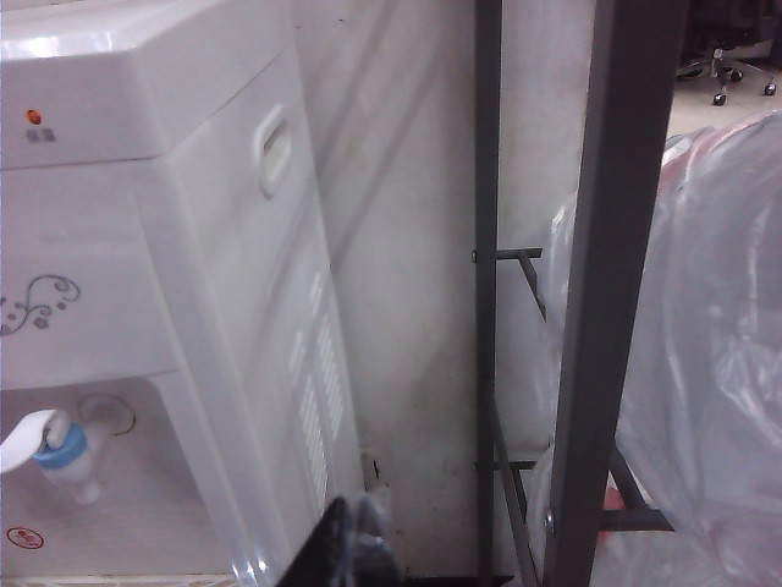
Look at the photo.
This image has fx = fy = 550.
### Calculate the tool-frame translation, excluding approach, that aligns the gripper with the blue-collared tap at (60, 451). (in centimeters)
left: 16.4 centimeters, down: 13.4 centimeters

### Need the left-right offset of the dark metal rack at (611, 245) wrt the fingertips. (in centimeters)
right: 8.9 centimeters

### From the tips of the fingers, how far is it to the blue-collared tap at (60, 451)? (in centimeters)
24.9 centimeters

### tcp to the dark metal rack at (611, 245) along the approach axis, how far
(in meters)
0.134 meters

